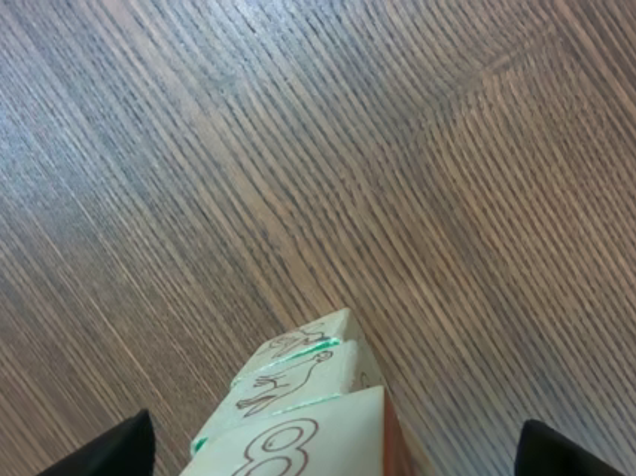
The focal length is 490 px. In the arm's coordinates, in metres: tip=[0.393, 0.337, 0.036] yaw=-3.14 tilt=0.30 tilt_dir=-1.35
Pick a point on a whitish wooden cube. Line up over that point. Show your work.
Whitish wooden cube: at (304, 473)
Spot straight below the gripper: (345, 363)
Offset right in the image ≈ -0.001 m
Offset up in the image ≈ 0.015 m, after correcting for the viewing angle (in raw pixels, the point is below the landing spot)
Image right, in the arm's axes = (cos(yaw), sin(yaw)) = (cos(-3.14), sin(-3.14)) = (-1.000, -0.002)
Image up, in the arm's axes = (-sin(yaw), cos(yaw)) = (0.002, -1.000)
Move = offset right × image right + offset up × image up = -0.001 × (-1.000, -0.002) + 0.015 × (0.002, -1.000) = (0.001, -0.015) m
Goal = tip + move = (0.393, 0.337) + (0.001, -0.015) = (0.394, 0.322) m
Length of the move = √(0.001² + (-0.015)²) = 0.015 m
Lined up before moving (within 0.02 m)? 0.015 < 0.02, so yes
